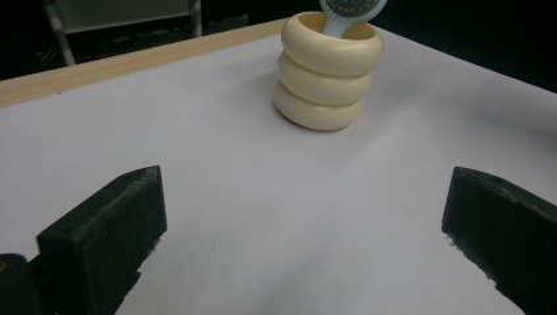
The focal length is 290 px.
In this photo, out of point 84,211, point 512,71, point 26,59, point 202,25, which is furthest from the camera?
point 202,25

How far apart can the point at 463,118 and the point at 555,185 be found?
12.4cm

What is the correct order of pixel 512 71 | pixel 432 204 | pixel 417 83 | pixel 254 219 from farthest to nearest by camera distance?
pixel 512 71
pixel 417 83
pixel 432 204
pixel 254 219

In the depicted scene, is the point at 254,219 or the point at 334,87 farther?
the point at 334,87

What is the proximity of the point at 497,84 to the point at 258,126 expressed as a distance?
0.445 metres

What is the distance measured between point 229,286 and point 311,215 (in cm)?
8.5

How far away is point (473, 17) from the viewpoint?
58.1cm

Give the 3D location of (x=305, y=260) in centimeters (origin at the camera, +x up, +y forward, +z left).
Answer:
(-7.4, 20.4, -1.9)

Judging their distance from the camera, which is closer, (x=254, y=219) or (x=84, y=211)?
(x=84, y=211)

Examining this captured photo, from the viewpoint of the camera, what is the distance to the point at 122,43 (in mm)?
1813

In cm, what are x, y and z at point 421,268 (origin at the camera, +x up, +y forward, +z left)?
(-8.3, 21.3, -10.7)

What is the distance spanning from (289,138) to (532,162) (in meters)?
0.292

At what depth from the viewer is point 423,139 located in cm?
33.7

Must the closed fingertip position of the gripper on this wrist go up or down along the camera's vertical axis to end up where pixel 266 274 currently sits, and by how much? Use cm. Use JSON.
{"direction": "down", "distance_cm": 7.2}

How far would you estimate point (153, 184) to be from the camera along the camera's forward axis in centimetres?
8.2

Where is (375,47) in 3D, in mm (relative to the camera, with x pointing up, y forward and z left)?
(103, 265, -90)

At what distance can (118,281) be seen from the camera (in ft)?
0.221

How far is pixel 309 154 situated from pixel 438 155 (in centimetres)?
15.1

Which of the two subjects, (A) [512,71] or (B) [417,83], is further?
(A) [512,71]

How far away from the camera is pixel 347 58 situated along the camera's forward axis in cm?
25.7

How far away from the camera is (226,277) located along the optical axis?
0.187 metres

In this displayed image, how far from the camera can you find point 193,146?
0.272m

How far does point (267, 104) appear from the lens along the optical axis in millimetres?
341

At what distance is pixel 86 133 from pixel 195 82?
138 millimetres

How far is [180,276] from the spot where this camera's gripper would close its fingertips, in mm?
122

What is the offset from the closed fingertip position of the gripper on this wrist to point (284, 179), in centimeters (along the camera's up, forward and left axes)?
(-1.2, 14.5, 0.4)

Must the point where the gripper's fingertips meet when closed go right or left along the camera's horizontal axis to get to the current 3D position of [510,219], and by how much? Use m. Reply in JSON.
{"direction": "right", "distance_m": 0.046}
